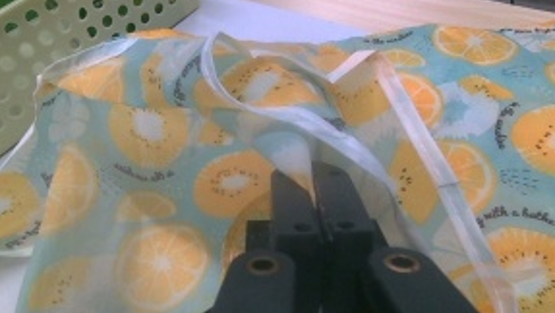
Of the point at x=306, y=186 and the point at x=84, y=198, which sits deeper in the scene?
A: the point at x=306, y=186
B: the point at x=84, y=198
B: the point at x=84, y=198

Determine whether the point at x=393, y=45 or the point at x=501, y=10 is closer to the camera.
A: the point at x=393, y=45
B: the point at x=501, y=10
A: the point at x=393, y=45

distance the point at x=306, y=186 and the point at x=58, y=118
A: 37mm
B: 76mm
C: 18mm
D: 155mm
D: 155mm

